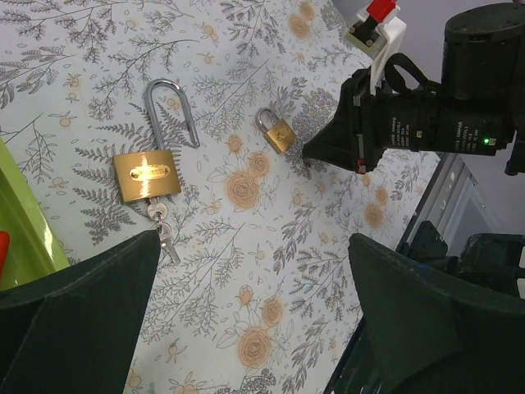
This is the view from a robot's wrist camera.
If the camera stays put, does the green basket at 25,222 need to go right or left to end up horizontally centred? right
Moving the green basket at 25,222 horizontally to reach the big brass padlock at 146,173: right or left? right
Depth check: is the big brass padlock at 146,173 closer to or farther from the camera than the green basket at 25,222 is? Answer closer or farther. farther
